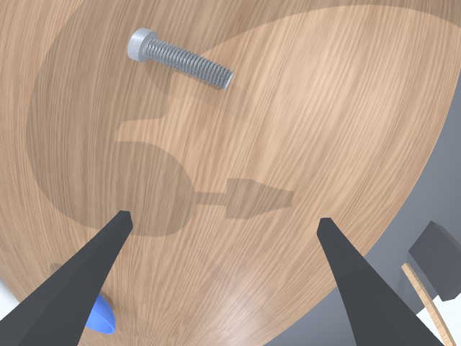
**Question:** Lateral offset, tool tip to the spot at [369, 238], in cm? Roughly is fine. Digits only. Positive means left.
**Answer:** -13

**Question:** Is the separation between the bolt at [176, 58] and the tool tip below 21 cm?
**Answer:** yes

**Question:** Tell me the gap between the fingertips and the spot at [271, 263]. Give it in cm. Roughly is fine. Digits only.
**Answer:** 8

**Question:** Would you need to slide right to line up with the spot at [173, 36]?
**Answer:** no

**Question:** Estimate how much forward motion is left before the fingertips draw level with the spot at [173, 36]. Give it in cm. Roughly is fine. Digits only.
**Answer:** 3

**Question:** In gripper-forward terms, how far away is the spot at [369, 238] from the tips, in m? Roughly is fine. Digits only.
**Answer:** 0.03

